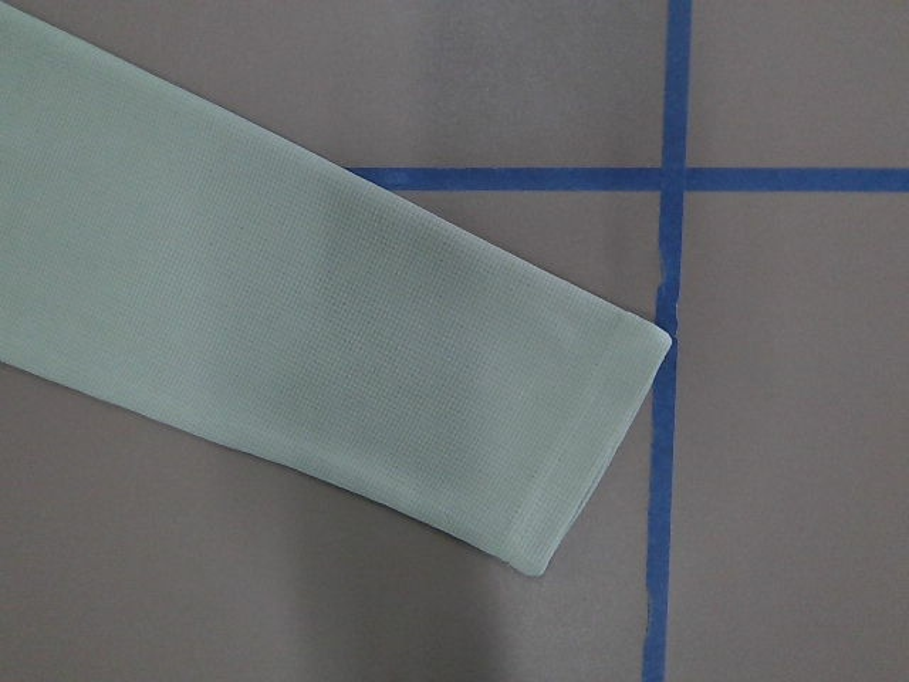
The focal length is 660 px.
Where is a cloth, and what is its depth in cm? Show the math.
Position in the image: (203, 276)
Edges: (206, 438), (338, 167)
Apparent span = sqrt((338 - 206)^2 + (438 - 167)^2) = 301 px
True span ≈ 13.9 cm
Distance = focal length * true span / apparent span = 660 * 13.9 / 301 = 30.5 cm
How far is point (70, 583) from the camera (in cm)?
31.5
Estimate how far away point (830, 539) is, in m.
0.289
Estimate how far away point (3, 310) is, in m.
0.310
